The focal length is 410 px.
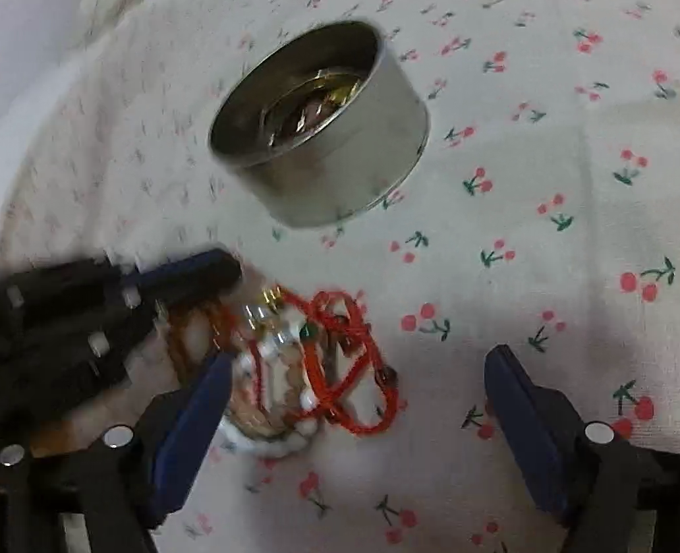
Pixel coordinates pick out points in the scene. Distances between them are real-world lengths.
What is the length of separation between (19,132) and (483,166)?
600mm

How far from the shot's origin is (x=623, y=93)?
0.11m

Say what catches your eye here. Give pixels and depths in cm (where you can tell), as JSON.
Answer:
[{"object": "tin", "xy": [329, 177], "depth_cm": 16.1}, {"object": "red cord bracelet", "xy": [356, 373]}]

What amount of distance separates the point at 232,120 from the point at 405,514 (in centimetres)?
19.7

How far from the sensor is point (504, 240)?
133 mm

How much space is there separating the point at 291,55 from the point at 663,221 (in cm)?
19.8

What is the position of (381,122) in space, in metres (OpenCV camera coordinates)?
(0.016, -0.061, 0.152)

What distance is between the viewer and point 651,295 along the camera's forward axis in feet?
0.31

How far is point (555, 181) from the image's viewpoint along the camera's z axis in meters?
0.12

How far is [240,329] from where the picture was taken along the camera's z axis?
7.62 inches

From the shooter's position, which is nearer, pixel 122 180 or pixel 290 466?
pixel 290 466

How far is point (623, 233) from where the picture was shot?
0.10 m

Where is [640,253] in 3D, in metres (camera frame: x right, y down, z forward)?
(0.093, -0.006, 0.100)

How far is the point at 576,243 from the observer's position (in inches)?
4.53

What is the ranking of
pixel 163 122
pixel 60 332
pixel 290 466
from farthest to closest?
pixel 163 122, pixel 290 466, pixel 60 332

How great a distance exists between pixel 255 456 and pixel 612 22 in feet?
0.82

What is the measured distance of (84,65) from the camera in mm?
442

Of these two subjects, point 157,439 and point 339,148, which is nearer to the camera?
point 157,439
